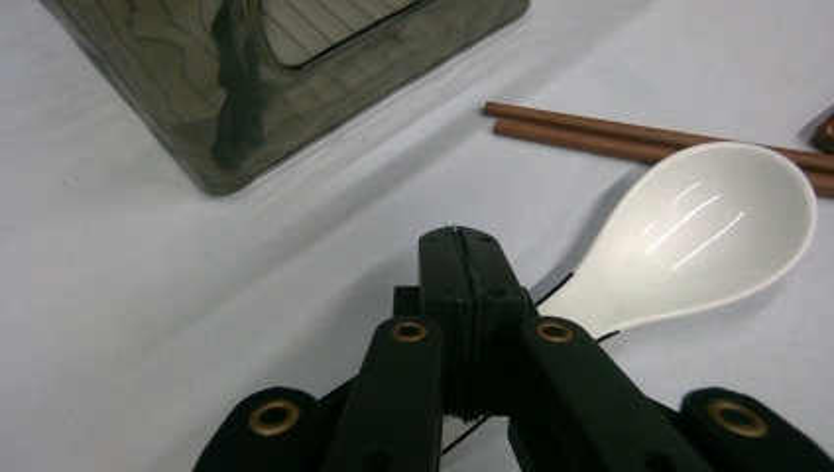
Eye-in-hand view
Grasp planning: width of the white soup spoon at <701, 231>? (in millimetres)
I'd put it at 43 millimetres.
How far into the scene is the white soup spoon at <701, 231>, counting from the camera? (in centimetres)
Depth: 11.9 centimetres.
